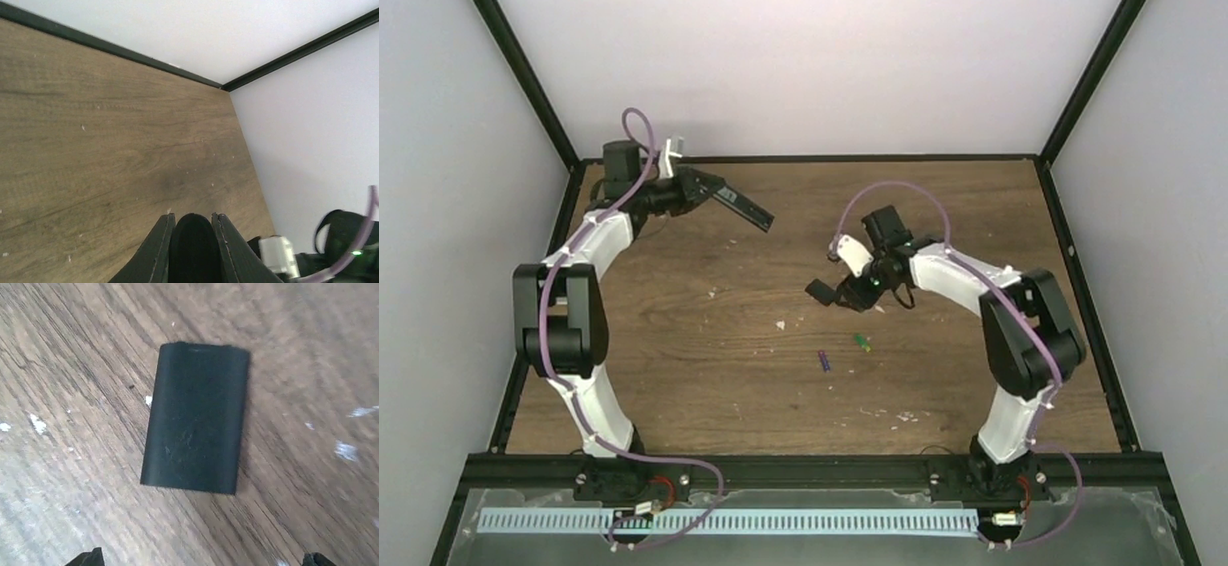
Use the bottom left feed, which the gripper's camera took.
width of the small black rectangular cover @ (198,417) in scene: 40 mm.
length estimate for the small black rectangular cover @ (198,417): 62 mm.
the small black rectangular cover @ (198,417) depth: 140 mm.
